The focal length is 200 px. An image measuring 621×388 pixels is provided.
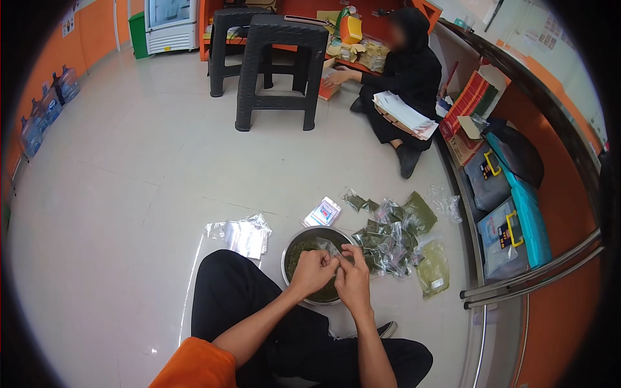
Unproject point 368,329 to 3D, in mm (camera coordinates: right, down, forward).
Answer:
(115, 257, 325)

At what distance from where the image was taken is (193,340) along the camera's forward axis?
0.245 metres

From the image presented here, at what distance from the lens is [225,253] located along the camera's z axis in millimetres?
408

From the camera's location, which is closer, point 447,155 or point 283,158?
point 283,158

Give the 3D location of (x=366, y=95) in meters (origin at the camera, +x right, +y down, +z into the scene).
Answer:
(0.289, -0.544, 0.897)

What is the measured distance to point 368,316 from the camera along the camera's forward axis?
0.343 metres

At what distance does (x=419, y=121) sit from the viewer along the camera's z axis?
859mm

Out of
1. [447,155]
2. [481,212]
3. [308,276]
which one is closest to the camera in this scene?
[308,276]

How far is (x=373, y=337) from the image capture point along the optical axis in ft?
1.043

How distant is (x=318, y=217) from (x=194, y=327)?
0.494 metres

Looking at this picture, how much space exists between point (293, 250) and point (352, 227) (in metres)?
0.234

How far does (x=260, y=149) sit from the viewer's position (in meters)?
0.766

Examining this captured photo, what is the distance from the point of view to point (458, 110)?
3.131 ft

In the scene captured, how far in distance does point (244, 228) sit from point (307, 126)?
20.80 inches

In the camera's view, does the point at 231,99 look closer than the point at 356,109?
Yes

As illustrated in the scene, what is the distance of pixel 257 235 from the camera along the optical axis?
0.590 metres

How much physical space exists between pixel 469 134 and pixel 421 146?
0.959 ft

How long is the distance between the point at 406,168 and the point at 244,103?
0.734m

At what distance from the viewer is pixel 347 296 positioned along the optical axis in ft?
1.181

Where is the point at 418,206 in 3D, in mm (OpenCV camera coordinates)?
(447, 23, 741)

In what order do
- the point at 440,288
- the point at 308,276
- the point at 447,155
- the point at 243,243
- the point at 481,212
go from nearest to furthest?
1. the point at 308,276
2. the point at 243,243
3. the point at 440,288
4. the point at 481,212
5. the point at 447,155

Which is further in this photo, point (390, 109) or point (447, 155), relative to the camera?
point (447, 155)

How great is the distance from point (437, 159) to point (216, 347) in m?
1.358
